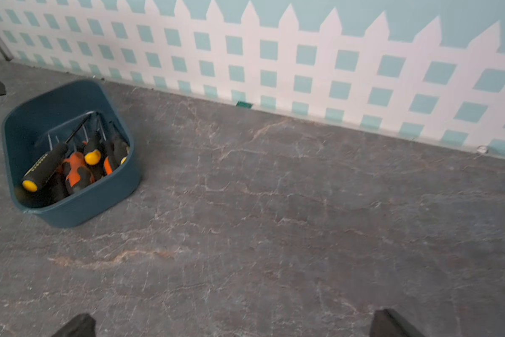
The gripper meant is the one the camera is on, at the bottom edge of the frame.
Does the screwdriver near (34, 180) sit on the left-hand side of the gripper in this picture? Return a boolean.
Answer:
true
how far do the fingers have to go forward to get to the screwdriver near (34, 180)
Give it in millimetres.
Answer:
287
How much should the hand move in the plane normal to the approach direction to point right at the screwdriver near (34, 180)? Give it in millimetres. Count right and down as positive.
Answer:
[-281, 97]
